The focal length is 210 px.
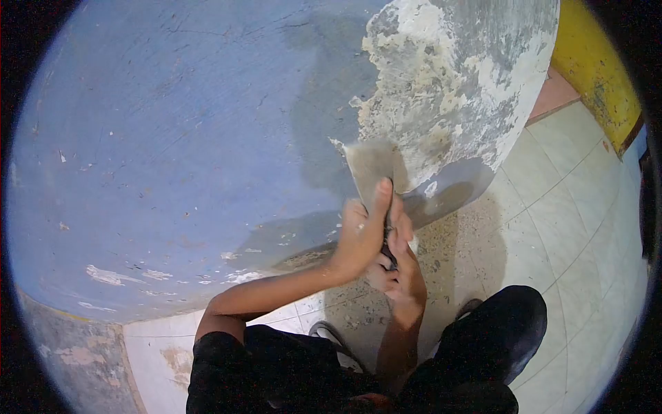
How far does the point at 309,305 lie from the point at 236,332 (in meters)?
0.419

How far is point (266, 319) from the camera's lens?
70.2 centimetres

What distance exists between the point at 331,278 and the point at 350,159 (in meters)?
0.147

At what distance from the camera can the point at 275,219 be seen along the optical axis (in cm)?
31.1

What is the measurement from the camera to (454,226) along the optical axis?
0.623 metres

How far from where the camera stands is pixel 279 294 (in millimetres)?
280

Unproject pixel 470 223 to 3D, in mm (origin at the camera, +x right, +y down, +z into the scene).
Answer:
(467, 42, 609)

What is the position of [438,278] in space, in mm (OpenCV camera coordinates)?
(336, 213, 586)

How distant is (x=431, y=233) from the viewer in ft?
2.104

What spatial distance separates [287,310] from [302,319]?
7.1 centimetres

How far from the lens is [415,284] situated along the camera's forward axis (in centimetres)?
26.6

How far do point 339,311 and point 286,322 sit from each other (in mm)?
201

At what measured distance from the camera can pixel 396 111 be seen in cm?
19.3

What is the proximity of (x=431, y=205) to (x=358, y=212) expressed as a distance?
1.066 ft

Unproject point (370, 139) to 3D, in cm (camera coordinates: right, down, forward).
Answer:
(4.1, -7.8, 21.9)

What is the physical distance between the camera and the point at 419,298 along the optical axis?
285mm

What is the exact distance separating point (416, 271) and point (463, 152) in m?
0.217

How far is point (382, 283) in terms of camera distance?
0.283m
